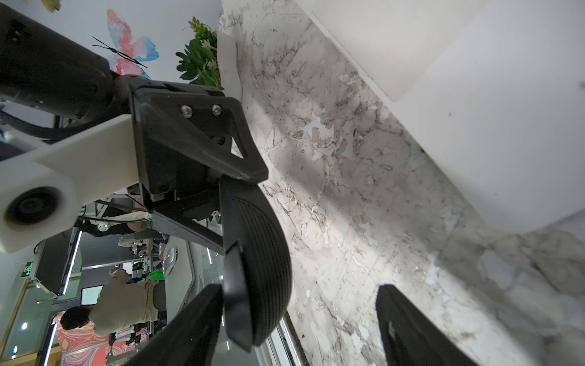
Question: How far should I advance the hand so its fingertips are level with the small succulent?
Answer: 33.0cm

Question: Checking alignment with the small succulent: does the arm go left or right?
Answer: left

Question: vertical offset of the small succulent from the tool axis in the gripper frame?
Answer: up by 10.9cm

